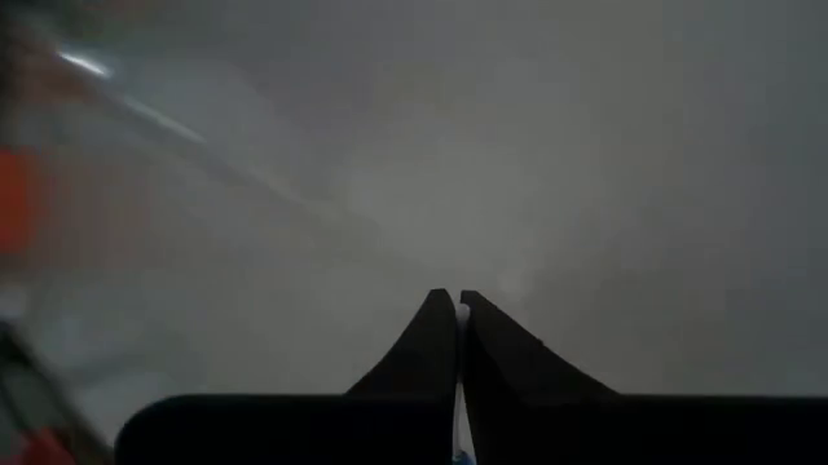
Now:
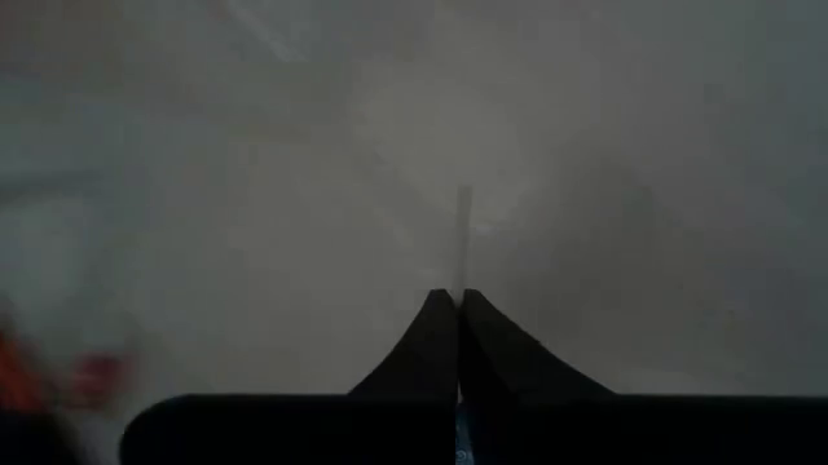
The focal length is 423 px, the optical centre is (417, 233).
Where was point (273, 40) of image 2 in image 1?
[219, 199]
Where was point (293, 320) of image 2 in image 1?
[262, 361]
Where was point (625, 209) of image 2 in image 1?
[398, 226]
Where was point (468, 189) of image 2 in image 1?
[327, 244]
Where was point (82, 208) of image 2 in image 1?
[135, 338]
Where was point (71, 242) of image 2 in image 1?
[132, 364]
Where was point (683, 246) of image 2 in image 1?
[429, 235]
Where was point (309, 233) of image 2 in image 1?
[259, 301]
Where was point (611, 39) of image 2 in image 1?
[366, 144]
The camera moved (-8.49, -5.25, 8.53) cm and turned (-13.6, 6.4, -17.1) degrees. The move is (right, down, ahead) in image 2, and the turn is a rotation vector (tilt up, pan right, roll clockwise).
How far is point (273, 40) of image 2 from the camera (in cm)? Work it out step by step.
In image 1: (219, 199)
Lens distortion: small
Without the rotation = (219, 199) rotated by (13.6, -6.4, 17.1) degrees = (180, 16)
Parallax in x = 180 - 273 = -93 px
Pixels from centre = 180 - 417 = -237 px
Depth = (focal length · move right - pixels from centre · move ahead) / parallax = (423 · (-8.49) - (-237) · 8.53) / (-93) = (-3591.27 - (-2021.61)) / (-93) = -1569.66 / (-93) = 16.9 cm
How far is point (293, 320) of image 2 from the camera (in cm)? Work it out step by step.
In image 1: (262, 361)
Lens distortion: small
Without the rotation = (262, 361) rotated by (13.6, -6.4, 17.1) degrees = (195, 203)
Parallax in y = 203 - 320 = -117 px
Pixels from centre = 203 - 233 = -30 px
Depth = (focal length · move down - pixels from centre · move ahead) / parallax = (423 · (-5.25) - (-30) · 8.53) / (-117) = (-2220.75 - (-255.9)) / (-117) = -1964.85 / (-117) = 16.8 cm
